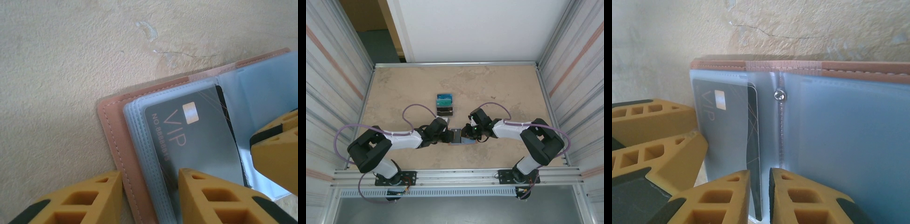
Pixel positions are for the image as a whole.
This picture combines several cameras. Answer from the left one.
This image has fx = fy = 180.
Operator: What's the along-axis gap between the gripper tips and the card holder seen at 114,140? Reply in plain English.
Robot: Close to 0.9 cm.
Operator: Estimate the sideways and vertical offset of the card holder seen at 114,140 from the gripper's line of sight. Reply in plain English.
Robot: Jog 1.8 cm left and 1.6 cm up.
